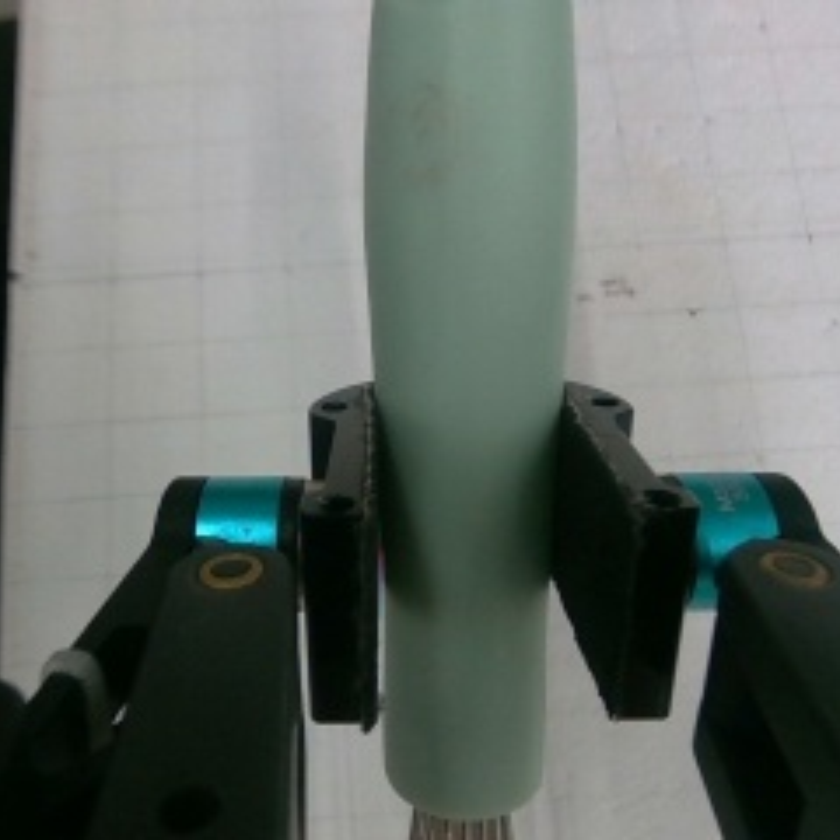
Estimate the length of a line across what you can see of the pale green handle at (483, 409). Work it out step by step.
Actual size ≈ 2.0 cm
Endpoints: (379, 409), (558, 409)
Size in pixels = 558 − 379 = 179 px
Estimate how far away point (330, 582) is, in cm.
7.3
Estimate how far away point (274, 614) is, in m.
0.064
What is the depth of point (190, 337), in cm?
20.0
